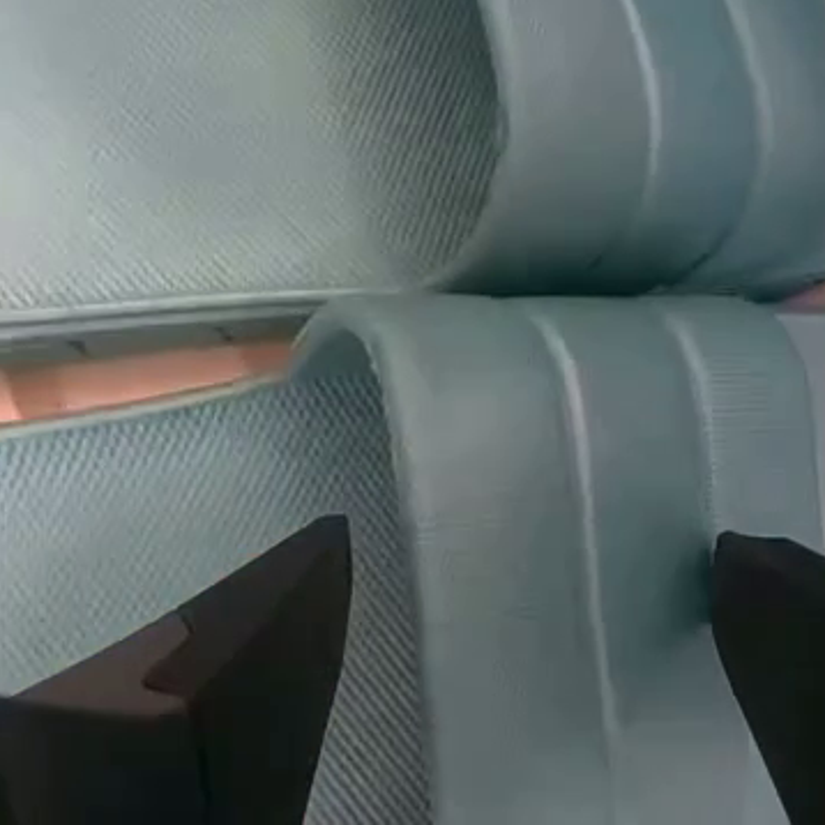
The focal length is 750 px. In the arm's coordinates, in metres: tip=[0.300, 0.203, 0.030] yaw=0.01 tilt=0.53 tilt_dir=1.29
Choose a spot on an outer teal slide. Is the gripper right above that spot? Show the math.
Outer teal slide: pixel (538, 441)
Spot straight below the gripper: (527, 540)
Error right in the picture ≈ -0.002 m
Error up in the picture ≈ 0.013 m
Picture right, in the arm's axes = (cos(yaw), sin(yaw)) = (cos(0.01), sin(0.01)) = (1.000, 0.010)
Picture up, in the arm's axes = (-sin(yaw), cos(yaw)) = (-0.010, 1.000)
Move = error right × picture right + error up × picture up = -0.002 × (1.000, 0.010) + 0.013 × (-0.010, 1.000) = (-0.002, 0.013) m
New position = tip + move = (0.300, 0.203) + (-0.002, 0.013) = (0.298, 0.216) m
Length of the move = √((-0.002)² + 0.013²) = 0.013 m
Lined up (within 0.02 m)? 0.013 < 0.02, so yes
